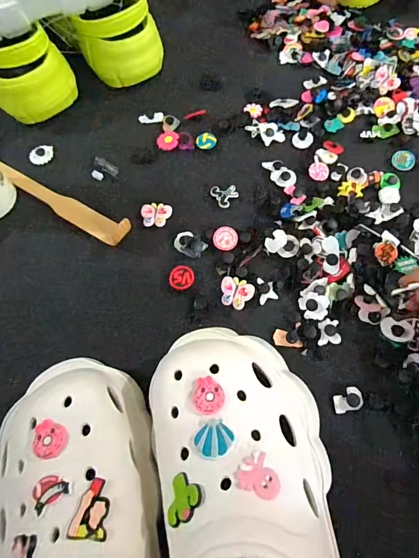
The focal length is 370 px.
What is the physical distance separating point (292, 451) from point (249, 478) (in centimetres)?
3.9

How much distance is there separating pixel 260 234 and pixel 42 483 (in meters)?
0.28

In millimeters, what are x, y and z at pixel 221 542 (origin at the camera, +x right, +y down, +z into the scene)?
(7, 147, 223)

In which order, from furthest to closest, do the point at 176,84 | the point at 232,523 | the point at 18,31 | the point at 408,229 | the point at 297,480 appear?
the point at 176,84 > the point at 18,31 > the point at 408,229 > the point at 297,480 > the point at 232,523

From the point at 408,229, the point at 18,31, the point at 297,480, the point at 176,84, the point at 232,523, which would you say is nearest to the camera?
the point at 232,523

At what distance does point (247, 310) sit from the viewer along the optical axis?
37.5 centimetres

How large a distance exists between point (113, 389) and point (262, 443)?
12.3 centimetres

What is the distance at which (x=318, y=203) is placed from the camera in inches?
16.04

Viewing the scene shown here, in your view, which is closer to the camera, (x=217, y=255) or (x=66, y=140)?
(x=217, y=255)

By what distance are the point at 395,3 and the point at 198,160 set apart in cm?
41.2

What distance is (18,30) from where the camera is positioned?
1.413 ft

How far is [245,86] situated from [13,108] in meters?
0.30

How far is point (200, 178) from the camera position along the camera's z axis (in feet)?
1.44

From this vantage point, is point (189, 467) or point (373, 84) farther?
point (373, 84)

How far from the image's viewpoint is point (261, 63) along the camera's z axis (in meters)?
0.50

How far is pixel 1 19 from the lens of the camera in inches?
15.74

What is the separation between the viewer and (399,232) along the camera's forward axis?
383 mm

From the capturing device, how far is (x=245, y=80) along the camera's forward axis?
498 mm

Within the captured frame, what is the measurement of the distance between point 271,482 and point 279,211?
0.876ft

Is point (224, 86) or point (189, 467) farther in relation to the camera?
point (224, 86)

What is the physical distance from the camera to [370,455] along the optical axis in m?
0.33

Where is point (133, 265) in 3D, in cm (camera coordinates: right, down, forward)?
(-8.0, -1.6, 40.3)

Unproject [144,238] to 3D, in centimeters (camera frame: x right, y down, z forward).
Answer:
(-7.1, -4.6, 41.5)
